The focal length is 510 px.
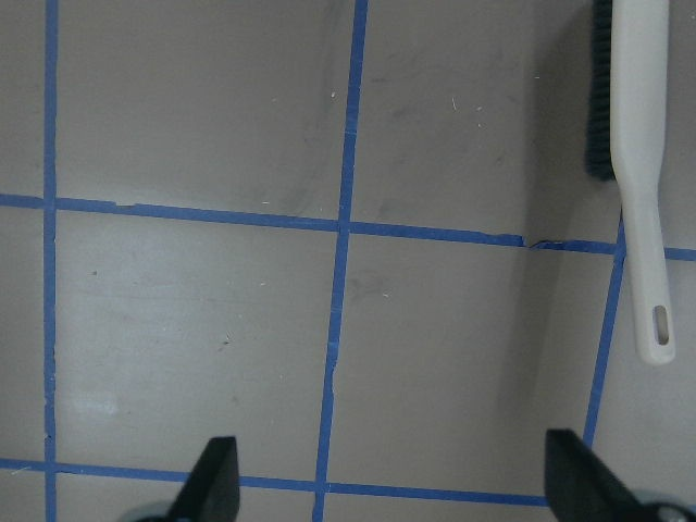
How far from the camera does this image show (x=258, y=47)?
1.310ft

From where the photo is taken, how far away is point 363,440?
0.455 m

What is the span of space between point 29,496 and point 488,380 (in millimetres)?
430

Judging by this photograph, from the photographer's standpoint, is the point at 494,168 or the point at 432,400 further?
the point at 432,400

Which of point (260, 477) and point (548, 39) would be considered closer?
point (548, 39)

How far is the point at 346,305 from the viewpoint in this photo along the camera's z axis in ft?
1.426

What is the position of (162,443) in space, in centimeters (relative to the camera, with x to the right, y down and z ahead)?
(-16.8, 16.2, 45.2)

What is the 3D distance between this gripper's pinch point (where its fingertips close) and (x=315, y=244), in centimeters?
27.8

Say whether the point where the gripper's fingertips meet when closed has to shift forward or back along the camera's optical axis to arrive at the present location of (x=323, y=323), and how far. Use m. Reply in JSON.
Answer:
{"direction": "forward", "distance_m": 0.277}

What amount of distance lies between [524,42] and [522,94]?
0.039 metres

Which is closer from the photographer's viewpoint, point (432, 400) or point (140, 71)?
point (140, 71)

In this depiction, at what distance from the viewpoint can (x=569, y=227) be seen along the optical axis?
0.427 metres

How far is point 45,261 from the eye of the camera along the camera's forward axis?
1.391 ft

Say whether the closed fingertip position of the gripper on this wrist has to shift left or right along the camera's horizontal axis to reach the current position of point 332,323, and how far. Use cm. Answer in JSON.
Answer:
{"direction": "left", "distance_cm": 2.7}

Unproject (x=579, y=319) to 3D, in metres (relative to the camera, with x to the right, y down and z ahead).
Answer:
(0.200, 0.049, 0.440)

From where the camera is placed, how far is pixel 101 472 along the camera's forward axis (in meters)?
0.456

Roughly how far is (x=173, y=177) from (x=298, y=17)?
6.38 inches

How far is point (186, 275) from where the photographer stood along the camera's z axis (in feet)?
1.404

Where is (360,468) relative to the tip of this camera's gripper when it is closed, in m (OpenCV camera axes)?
(-0.002, 0.129, 0.299)

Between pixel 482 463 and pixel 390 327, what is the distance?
0.155 metres

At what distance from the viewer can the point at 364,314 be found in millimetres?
436

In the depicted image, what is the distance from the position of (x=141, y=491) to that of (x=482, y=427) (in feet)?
1.033

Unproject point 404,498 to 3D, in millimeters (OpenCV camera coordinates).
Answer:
(51, 218, 466)

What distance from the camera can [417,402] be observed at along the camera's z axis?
450 mm

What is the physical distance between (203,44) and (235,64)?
0.029m
